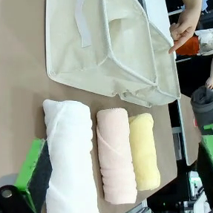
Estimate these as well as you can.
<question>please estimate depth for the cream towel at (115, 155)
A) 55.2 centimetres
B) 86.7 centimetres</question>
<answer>A</answer>
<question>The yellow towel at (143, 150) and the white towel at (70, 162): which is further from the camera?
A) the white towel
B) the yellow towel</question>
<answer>B</answer>
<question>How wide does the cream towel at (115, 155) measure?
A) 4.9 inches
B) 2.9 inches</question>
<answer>B</answer>
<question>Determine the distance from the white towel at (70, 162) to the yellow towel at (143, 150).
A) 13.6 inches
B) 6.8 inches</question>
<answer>A</answer>
